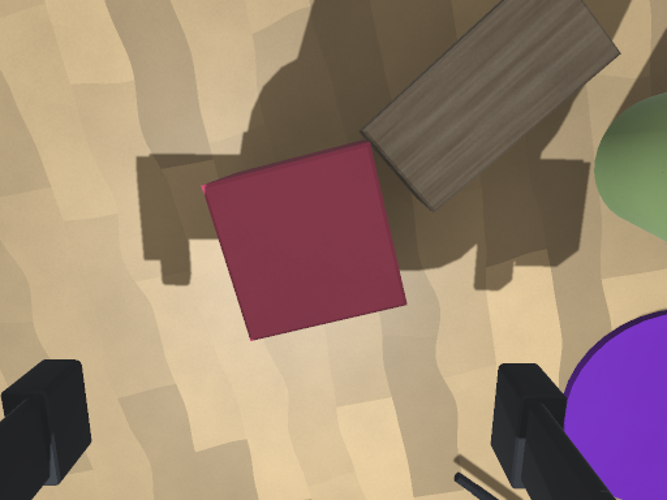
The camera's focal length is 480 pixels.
Out of pixel (384, 408) and the block seen at (306, 240), the one further from the camera is pixel (384, 408).
Pixel (111, 69) lies at roughly 17.3 cm from the camera.
The depth of pixel (351, 298) is 14.1 cm.
The camera depth at pixel (411, 8) is 16.6 cm.
The estimated distance from pixel (55, 152) to the block seen at (306, 240) is 11.1 cm.
